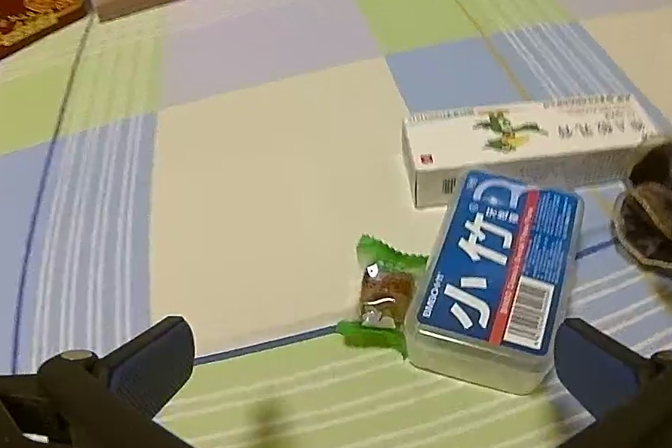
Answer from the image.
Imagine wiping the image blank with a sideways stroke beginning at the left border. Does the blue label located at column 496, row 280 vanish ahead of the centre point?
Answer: no
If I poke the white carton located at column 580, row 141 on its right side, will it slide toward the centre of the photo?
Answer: yes
